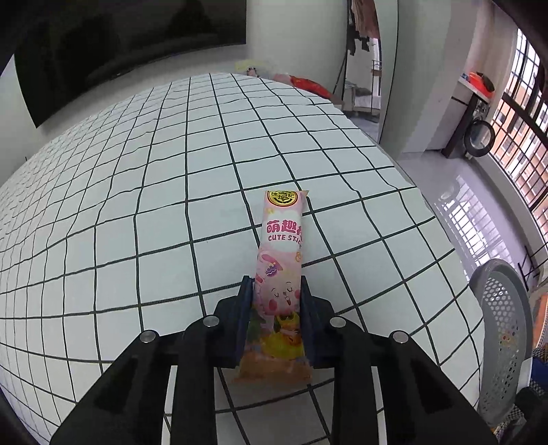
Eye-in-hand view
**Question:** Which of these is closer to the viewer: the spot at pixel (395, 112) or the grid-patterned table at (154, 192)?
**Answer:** The grid-patterned table at (154, 192)

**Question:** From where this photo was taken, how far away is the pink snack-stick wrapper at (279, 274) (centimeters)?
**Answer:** Around 11.0 centimeters

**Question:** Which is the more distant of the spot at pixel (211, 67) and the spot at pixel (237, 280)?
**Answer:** The spot at pixel (211, 67)

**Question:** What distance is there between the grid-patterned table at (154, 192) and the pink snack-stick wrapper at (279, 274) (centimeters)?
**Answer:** Around 13.8 centimeters

